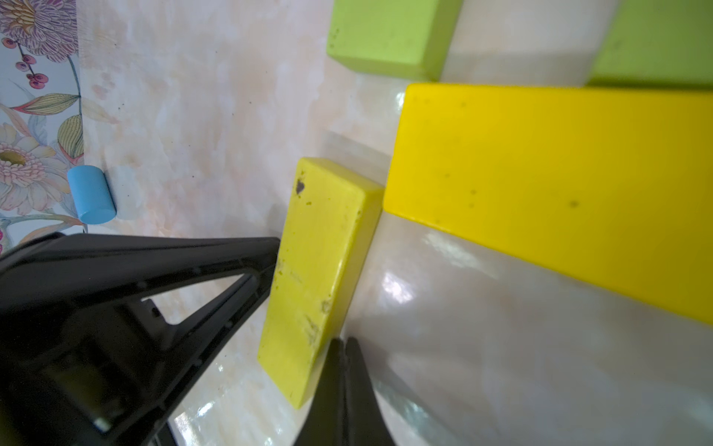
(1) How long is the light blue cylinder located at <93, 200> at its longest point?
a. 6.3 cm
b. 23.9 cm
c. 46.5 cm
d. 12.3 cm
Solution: a
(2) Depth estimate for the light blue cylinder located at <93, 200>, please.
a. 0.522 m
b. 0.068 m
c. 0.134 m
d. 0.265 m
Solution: d
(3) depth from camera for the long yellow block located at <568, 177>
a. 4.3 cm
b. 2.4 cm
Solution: a
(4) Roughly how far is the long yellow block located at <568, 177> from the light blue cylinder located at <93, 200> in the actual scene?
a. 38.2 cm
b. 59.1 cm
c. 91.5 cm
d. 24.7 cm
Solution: a
